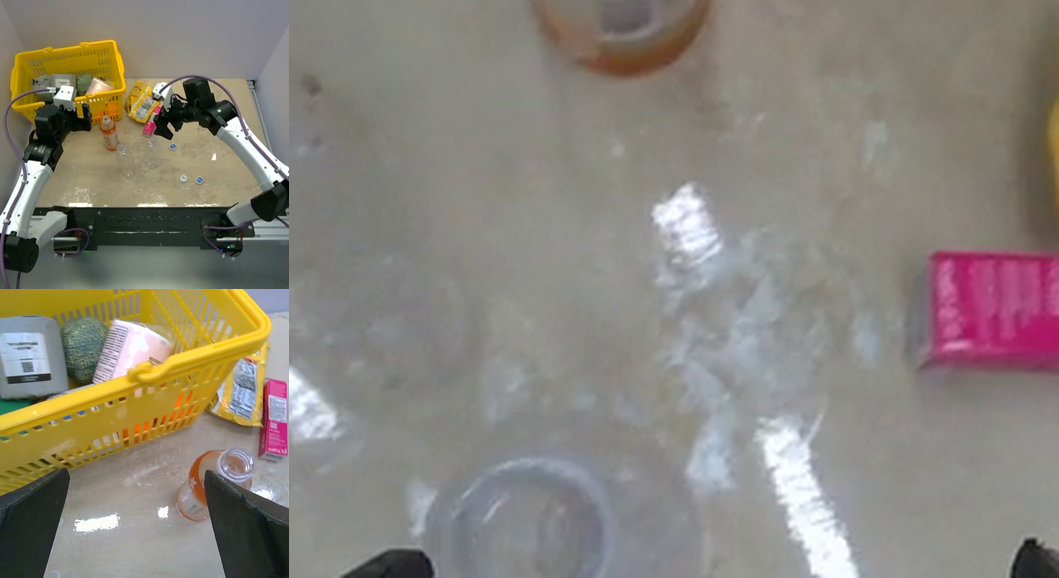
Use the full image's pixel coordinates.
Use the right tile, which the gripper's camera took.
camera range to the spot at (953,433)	41.3 centimeters
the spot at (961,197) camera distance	43.2 centimeters
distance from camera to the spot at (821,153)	43.6 centimeters
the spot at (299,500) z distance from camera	41.1 centimeters
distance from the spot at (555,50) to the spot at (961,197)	16.1 centimeters
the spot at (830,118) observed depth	43.8 centimeters
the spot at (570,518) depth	40.8 centimeters
